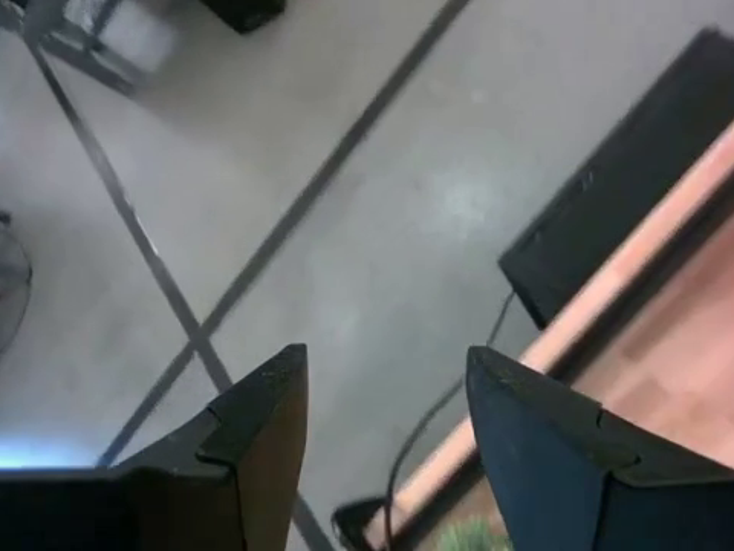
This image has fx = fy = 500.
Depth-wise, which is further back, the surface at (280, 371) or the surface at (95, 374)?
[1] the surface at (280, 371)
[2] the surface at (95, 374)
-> [2]
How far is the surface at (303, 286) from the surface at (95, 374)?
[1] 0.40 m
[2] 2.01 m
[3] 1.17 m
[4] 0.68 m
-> [3]
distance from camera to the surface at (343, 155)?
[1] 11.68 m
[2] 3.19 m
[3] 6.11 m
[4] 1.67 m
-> [4]
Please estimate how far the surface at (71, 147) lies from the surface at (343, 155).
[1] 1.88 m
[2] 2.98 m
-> [1]
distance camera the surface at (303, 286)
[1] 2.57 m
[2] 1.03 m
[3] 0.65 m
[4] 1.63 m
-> [4]
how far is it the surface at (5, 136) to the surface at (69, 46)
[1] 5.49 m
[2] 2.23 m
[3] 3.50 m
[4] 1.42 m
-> [4]
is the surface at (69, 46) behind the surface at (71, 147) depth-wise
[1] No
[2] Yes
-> [1]
